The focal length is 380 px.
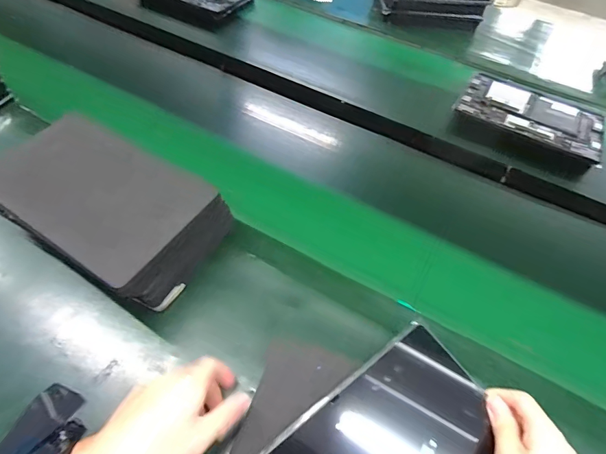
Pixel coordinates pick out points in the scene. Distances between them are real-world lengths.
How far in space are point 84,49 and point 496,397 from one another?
0.780 metres

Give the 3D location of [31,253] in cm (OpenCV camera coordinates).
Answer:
(-35.3, 3.5, 49.6)

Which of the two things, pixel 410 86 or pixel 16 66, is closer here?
pixel 16 66

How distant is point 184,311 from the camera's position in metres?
0.463

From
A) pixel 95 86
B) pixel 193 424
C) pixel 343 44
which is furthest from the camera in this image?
pixel 343 44

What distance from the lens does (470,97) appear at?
72.9cm

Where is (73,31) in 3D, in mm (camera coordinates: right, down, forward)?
(-375, -320, 625)

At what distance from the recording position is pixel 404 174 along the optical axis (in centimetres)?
72.9

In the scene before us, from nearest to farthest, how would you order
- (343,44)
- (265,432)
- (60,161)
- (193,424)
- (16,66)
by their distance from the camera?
(193,424)
(265,432)
(60,161)
(16,66)
(343,44)

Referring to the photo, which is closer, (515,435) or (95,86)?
(515,435)

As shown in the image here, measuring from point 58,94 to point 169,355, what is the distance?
1.720ft

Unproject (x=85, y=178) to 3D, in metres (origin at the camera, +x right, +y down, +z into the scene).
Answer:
(-0.249, -0.055, 0.436)

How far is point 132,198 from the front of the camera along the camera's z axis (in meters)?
0.439

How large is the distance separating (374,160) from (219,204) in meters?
0.361

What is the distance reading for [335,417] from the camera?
0.369 m

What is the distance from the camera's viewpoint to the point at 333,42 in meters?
0.878

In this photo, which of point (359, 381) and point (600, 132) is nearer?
point (359, 381)

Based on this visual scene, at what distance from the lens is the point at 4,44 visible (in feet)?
1.863

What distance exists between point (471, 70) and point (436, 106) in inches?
6.52

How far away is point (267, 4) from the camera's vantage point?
37.28 inches

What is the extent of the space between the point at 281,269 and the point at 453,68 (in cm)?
60.5

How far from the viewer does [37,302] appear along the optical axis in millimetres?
463

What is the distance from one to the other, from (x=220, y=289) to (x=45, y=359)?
20.1cm
